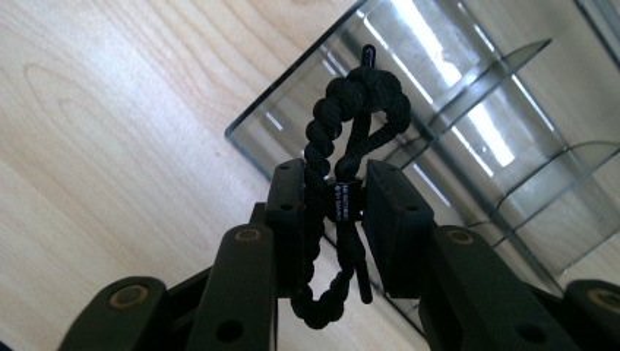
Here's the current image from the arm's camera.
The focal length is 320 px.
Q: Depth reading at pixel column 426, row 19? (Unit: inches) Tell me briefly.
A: Somewhere near 5.8 inches.
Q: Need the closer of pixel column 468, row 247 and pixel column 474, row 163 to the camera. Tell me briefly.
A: Pixel column 468, row 247 is nearer.
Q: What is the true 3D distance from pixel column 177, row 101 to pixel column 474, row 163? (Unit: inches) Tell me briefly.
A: Best guess: 6.0 inches.
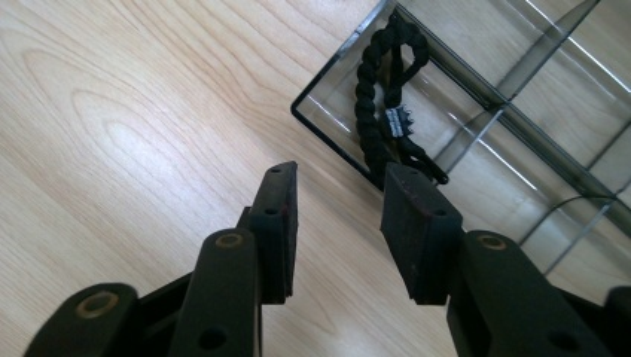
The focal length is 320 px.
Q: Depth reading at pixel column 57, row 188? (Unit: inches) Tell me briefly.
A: Somewhere near 6.2 inches.
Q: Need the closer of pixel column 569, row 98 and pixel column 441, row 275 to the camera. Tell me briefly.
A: Pixel column 441, row 275 is nearer.
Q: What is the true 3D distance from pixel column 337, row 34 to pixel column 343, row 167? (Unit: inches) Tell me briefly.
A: Best guess: 2.5 inches.
